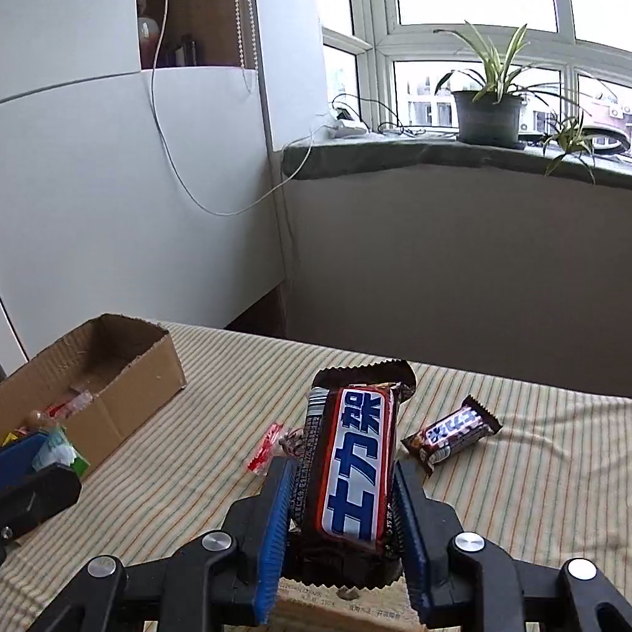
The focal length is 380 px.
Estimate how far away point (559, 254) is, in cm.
59.2
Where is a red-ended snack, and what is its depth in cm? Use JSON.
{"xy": [340, 542], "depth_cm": 8.6}
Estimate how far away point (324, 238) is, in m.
0.80
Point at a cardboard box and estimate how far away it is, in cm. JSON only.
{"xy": [140, 364], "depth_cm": 31.9}
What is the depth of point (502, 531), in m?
0.23
